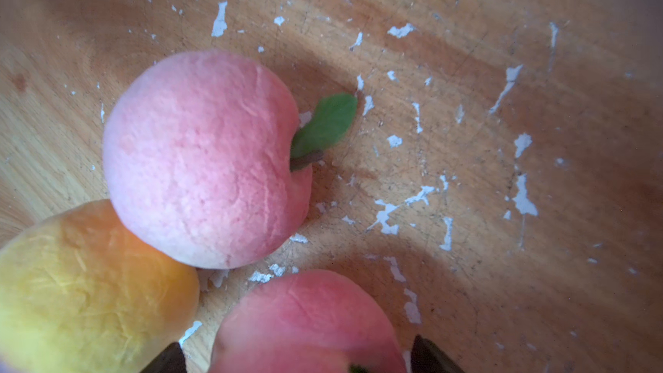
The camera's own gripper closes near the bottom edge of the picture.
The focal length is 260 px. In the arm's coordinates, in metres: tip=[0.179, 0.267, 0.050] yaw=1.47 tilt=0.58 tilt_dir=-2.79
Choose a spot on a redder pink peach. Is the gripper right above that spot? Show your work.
Redder pink peach: pixel (306, 354)
Going straight down, the gripper lands at: (300, 355)
Offset right in the image ≈ 0.009 m
Offset up in the image ≈ 0.013 m
Image right, in the arm's axes = (cos(yaw), sin(yaw)) = (cos(1.47), sin(1.47)) = (0.101, 0.995)
Image up, in the arm's axes = (-sin(yaw), cos(yaw)) = (-0.995, 0.101)
Move = offset right · image right + offset up · image up = 0.009 · (0.101, 0.995) + 0.013 · (-0.995, 0.101) = (-0.012, 0.010) m
Goal = tip + move = (0.179, 0.267) + (-0.012, 0.010) = (0.167, 0.277) m
Length of the move = √((-0.012)² + 0.010²) = 0.016 m
Lined up (within 0.02 m)? 0.016 < 0.02, so yes
